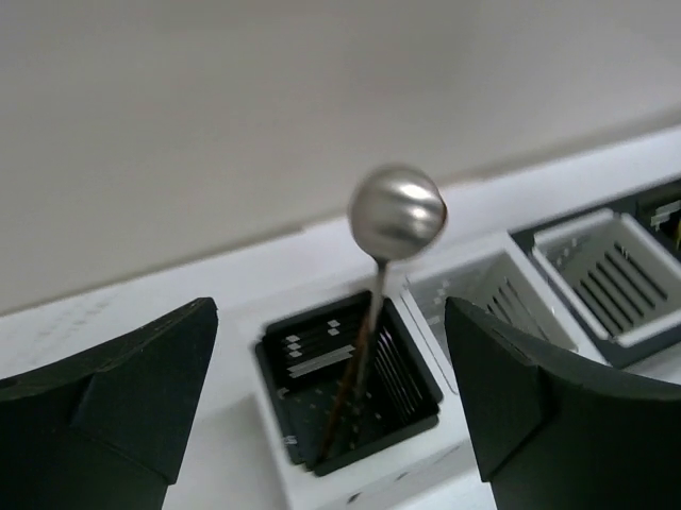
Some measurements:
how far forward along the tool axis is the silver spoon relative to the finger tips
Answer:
Looks like 0.07m.
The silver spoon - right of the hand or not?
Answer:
yes
